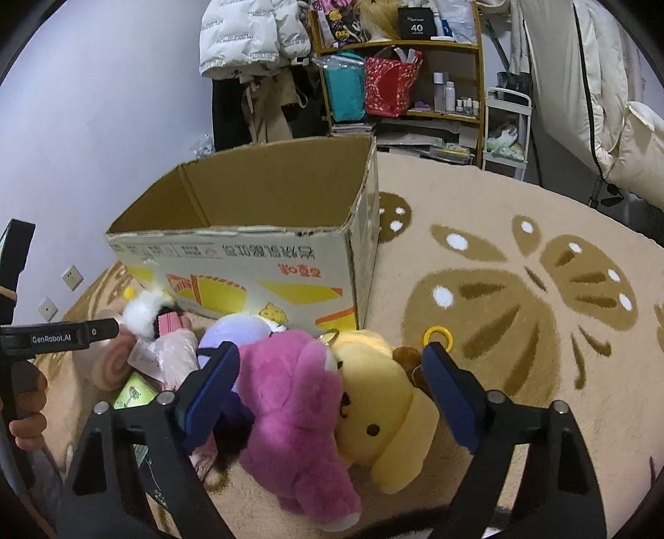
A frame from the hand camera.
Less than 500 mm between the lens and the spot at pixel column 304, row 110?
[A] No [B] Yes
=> [A] No
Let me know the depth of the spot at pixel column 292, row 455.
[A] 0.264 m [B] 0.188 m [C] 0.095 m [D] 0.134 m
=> [C] 0.095 m
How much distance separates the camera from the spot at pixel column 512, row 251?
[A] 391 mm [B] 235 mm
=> [B] 235 mm
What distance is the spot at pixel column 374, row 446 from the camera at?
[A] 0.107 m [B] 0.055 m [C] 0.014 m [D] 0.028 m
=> [A] 0.107 m
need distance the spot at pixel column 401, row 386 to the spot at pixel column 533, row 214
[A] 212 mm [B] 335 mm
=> [B] 335 mm
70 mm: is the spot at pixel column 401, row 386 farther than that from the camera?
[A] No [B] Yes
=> [B] Yes
